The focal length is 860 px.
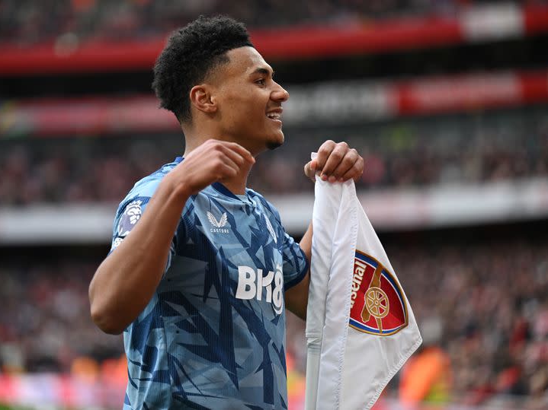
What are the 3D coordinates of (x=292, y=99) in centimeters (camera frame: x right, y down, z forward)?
(58, -333, 2704)

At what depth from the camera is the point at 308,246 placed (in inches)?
128

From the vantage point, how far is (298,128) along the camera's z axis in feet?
91.4

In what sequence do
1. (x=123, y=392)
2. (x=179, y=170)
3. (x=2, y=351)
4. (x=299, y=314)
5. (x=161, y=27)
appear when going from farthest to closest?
(x=161, y=27)
(x=2, y=351)
(x=123, y=392)
(x=299, y=314)
(x=179, y=170)

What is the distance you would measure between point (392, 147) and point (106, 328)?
25015 millimetres

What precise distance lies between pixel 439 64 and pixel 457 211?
5.61 metres

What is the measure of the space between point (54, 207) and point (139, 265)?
85.5 ft

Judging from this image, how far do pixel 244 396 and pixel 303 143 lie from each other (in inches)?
989

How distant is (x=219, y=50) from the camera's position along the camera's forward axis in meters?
2.85

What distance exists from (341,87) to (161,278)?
25000mm

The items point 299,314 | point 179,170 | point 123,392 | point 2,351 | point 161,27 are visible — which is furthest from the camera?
point 161,27

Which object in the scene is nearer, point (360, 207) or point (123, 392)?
point (360, 207)

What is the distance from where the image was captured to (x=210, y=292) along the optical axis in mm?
2489

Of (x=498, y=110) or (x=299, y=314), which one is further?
(x=498, y=110)

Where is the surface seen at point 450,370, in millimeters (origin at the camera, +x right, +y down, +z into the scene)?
(2499, 2338, 12155)

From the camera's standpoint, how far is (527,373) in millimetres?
10635

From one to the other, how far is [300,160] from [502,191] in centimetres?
672

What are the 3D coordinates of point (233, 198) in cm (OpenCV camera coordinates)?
(-13, -2, 273)

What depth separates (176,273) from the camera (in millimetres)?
2457

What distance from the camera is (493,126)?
1013 inches

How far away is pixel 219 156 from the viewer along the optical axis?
2.29 m

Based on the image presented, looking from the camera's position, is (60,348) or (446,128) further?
(446,128)

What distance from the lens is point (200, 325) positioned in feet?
8.09
